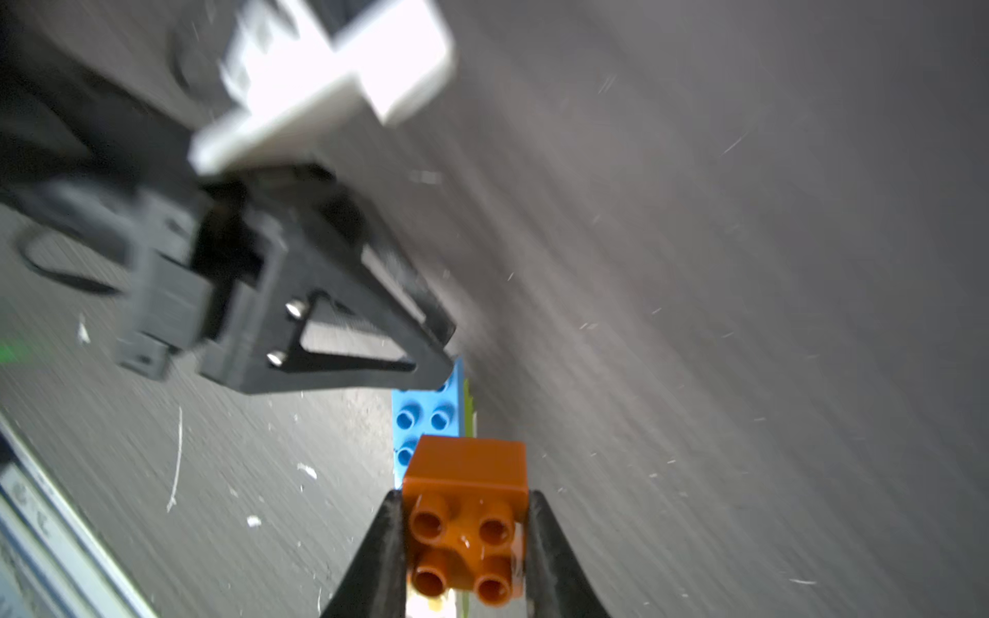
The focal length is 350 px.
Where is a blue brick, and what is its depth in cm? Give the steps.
Pixel: (424, 410)
Endpoints: (392, 423), (464, 422)
Size in the image = sqrt((464 - 392)^2 + (423 - 422)^2) = 72 px
Real size ≈ 3.2 cm
Distance = focal length * real size / size in the image = 350 * 3.2 / 72 = 15.6 cm
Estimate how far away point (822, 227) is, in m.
0.203
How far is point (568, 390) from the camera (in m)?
0.226
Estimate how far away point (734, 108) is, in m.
0.205
